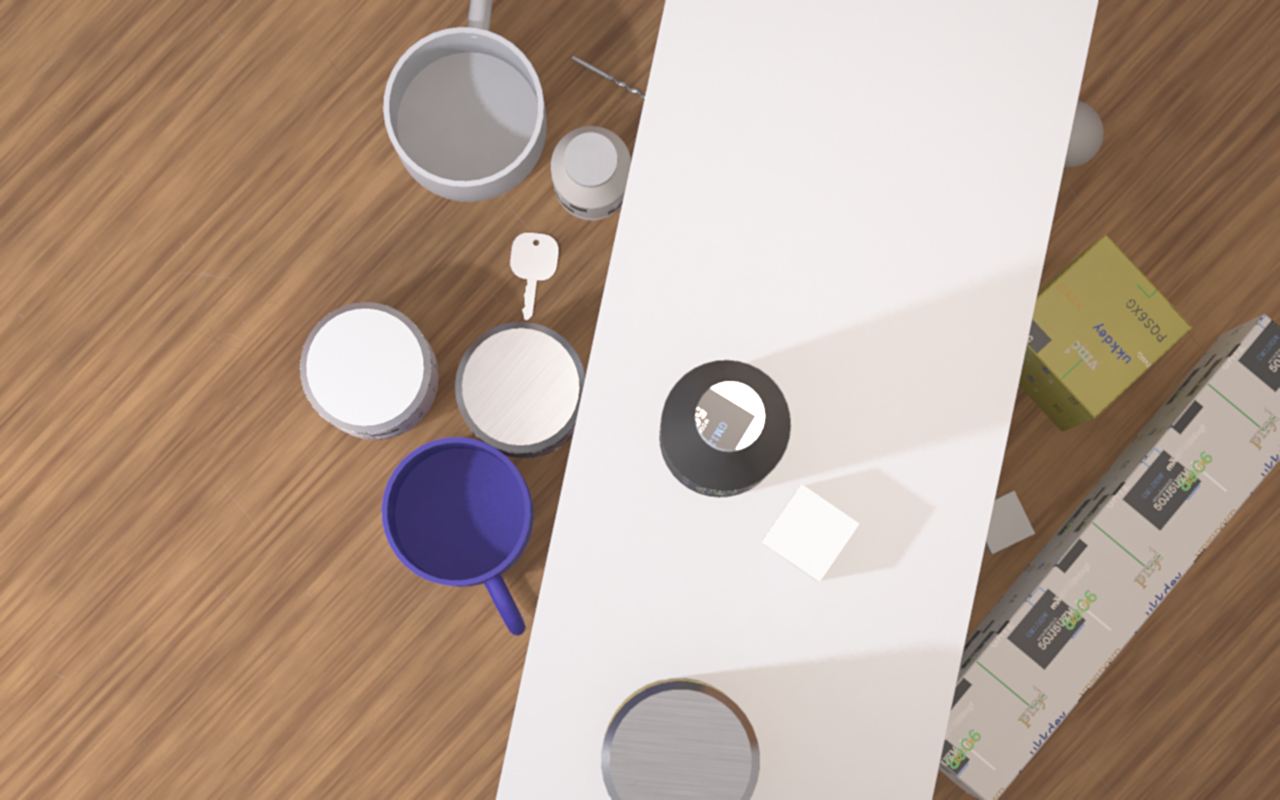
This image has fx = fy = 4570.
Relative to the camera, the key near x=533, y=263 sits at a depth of 2.69 m.
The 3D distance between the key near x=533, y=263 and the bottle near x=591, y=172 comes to 0.14 m.
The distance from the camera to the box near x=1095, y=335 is 2.50 m.
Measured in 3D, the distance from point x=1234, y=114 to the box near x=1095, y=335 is 0.26 m.
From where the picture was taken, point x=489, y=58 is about 2.70 m away.
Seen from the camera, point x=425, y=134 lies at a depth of 2.70 m.
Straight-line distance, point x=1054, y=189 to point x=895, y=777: 0.30 m.
